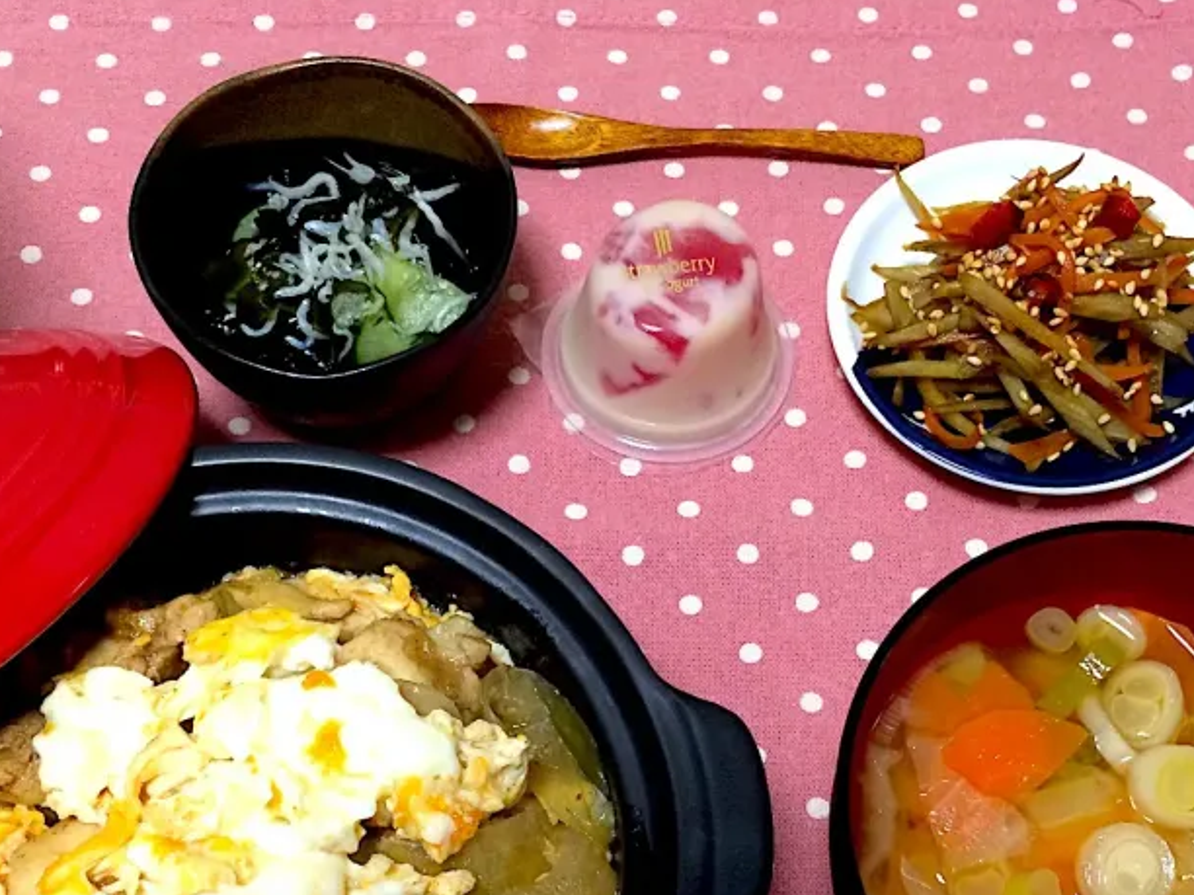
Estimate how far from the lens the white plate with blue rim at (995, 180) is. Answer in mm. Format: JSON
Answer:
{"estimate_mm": 429}
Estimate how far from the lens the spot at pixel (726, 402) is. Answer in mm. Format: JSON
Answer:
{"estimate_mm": 407}
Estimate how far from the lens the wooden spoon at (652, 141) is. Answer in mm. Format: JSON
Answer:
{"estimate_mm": 437}
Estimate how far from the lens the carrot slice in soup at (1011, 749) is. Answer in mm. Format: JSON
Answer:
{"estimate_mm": 335}
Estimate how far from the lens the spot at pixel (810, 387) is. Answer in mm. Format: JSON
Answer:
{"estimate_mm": 418}
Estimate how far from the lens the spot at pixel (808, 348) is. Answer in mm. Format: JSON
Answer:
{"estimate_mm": 423}
